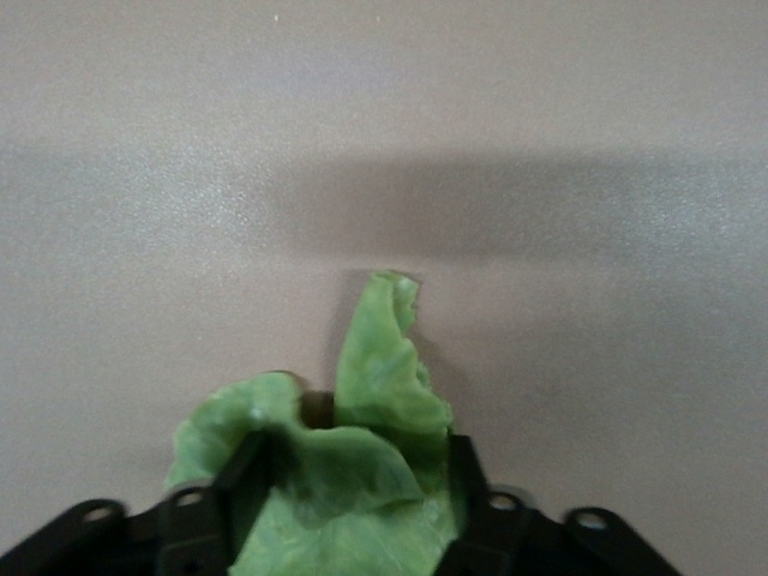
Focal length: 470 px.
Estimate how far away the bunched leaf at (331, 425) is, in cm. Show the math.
True size: about 8.6 cm
Endpoints: (176, 431), (451, 422)
Size in pixels = sqrt((451 - 176)^2 + (431 - 422)^2) = 275 px
Distance from the camera = focal length * true size / size in pixels = 470 * 8.6 / 275 = 14.7 cm
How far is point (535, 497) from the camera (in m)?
0.16
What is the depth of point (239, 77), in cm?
13.6
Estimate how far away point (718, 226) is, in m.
0.14
